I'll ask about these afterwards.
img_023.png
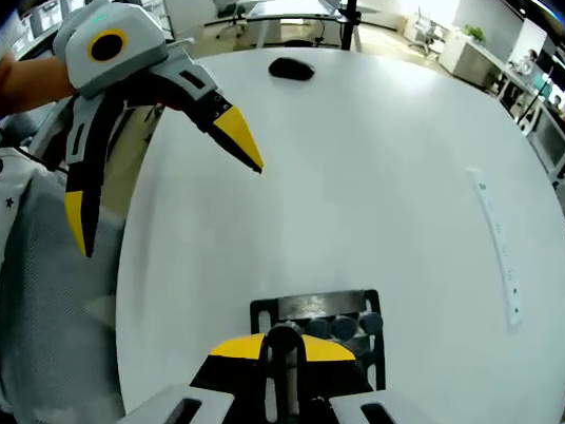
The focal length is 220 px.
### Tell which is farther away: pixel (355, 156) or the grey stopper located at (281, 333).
Pixel (355, 156) is more distant.

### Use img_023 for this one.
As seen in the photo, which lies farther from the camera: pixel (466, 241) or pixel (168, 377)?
Pixel (466, 241) is deeper.

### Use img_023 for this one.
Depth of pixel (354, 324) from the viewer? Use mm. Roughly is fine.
150 mm, roughly.

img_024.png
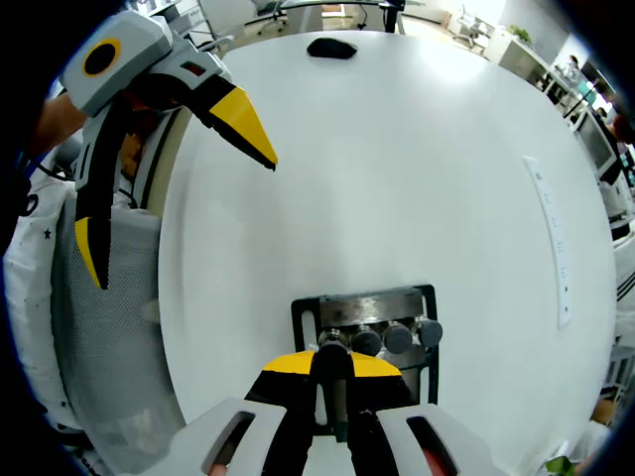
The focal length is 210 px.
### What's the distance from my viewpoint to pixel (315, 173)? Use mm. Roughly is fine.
It's about 217 mm away.

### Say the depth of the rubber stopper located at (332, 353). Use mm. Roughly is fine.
115 mm or so.

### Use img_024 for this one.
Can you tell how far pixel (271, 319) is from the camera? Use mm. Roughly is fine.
192 mm from the camera.

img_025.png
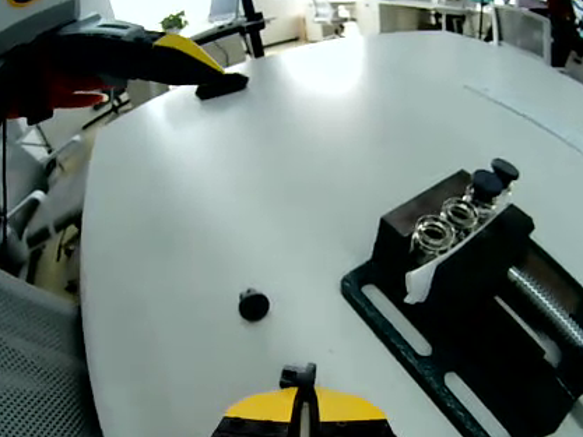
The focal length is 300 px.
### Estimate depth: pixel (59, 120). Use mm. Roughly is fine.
It's roughly 2765 mm from the lens.

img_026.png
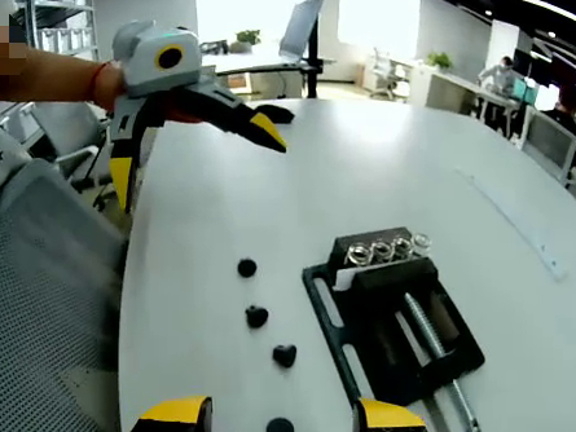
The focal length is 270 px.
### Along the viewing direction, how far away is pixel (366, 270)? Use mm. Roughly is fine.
Roughly 209 mm.

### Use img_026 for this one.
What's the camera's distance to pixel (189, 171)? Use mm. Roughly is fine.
418 mm from the camera.

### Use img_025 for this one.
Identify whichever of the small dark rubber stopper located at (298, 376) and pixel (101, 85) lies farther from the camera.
It would be pixel (101, 85).

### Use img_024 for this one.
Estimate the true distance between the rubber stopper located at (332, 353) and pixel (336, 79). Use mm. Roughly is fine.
Around 363 mm, point to point.

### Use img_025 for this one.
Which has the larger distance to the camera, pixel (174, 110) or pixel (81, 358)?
Pixel (174, 110) is farther.

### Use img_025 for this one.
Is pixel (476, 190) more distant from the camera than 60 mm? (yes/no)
yes

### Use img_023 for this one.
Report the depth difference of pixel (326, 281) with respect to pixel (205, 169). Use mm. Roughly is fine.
Just about -70 mm.

